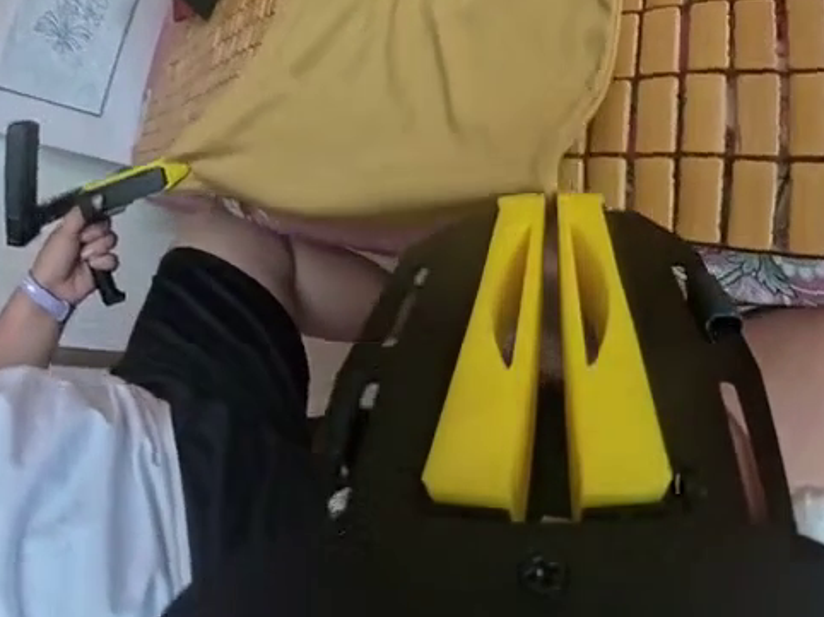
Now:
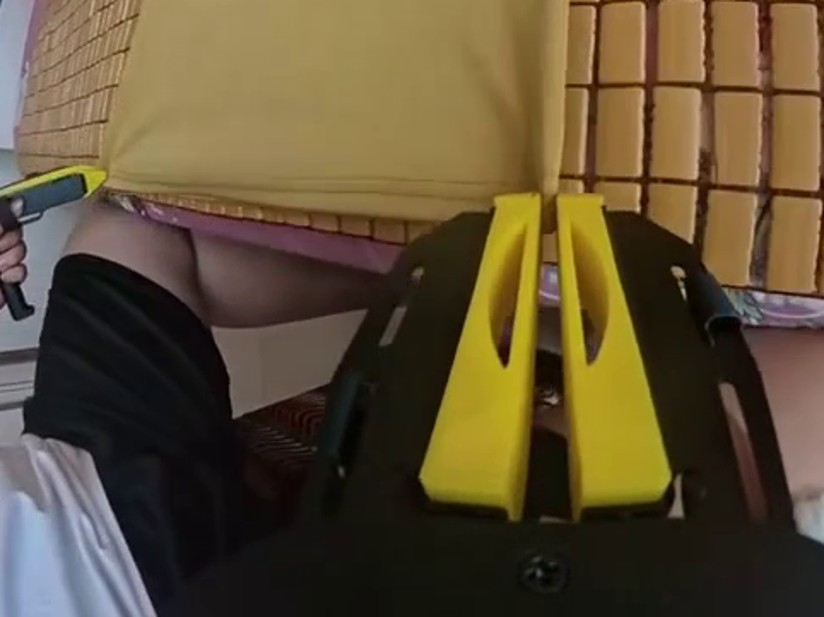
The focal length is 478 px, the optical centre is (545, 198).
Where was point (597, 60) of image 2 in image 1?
[639, 57]
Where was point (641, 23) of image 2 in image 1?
[676, 24]
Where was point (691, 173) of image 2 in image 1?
[718, 147]
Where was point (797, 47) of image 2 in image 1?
[811, 32]
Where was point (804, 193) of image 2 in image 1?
[820, 159]
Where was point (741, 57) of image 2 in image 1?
[760, 44]
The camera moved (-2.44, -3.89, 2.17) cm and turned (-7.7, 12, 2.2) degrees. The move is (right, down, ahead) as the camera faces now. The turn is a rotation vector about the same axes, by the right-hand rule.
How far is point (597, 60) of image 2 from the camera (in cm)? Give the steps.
In image 1: (639, 57)
Lens distortion: small
With the camera's turn undone = (639, 57) rotated by (7.7, -12, -2.2) degrees = (533, -15)
Shift in y = -15 − 60 = -75 px
Pixels from centre = -15 − 198 = -213 px
Depth = (focal length × move down − pixels from centre × move ahead) ÷ shift = (478 × (-3.89) − (-213) × 2.17) ÷ (-75) = (-1859.42 − (-462.21)) ÷ (-75) = -1397.21 ÷ (-75) = 18.6 cm
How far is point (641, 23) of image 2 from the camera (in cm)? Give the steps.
In image 1: (676, 24)
Lens distortion: too large to triangulate
Depth ≈ 17.6 cm
